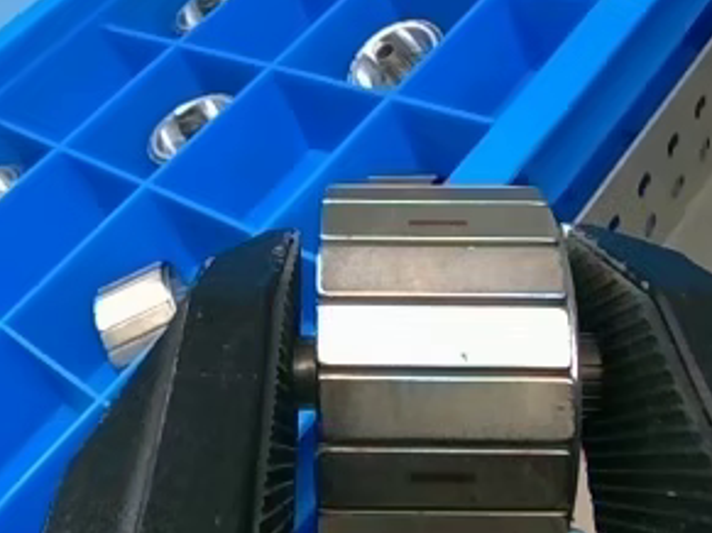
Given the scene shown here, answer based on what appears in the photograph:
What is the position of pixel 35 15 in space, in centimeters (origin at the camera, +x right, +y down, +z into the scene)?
(-11.9, -9.3, 34.6)

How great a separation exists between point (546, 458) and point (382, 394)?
1.5cm

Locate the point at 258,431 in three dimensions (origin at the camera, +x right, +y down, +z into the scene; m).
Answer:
(-0.007, 0.011, 0.068)

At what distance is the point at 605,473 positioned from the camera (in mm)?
90

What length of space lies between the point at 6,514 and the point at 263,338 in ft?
0.540

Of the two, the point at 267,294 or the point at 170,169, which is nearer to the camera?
the point at 267,294

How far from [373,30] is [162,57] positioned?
74 mm

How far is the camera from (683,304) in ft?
0.263

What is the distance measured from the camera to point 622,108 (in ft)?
0.783

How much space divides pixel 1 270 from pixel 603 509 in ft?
0.837

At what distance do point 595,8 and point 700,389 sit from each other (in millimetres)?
186

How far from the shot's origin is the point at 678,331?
77 mm

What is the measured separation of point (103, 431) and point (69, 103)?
1.009 feet

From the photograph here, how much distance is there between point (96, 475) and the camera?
68mm

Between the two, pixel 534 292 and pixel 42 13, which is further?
pixel 42 13

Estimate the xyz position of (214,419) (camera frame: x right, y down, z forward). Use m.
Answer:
(-0.010, 0.011, 0.069)

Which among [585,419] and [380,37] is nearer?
[585,419]

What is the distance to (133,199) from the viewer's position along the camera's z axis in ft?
0.920

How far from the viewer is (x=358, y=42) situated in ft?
1.047

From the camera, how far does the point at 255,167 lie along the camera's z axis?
0.309 m

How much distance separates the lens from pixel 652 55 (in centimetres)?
24.1

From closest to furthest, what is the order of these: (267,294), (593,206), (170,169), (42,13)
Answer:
(267,294), (593,206), (170,169), (42,13)

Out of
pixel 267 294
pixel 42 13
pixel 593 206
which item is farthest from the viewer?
pixel 42 13
